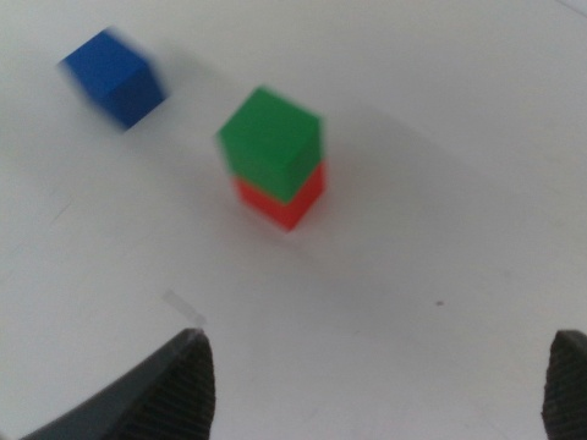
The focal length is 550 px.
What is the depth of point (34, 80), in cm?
49.5
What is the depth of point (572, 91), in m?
0.51
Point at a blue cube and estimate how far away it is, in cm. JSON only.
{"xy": [113, 77], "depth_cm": 43.1}
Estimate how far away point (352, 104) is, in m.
0.50
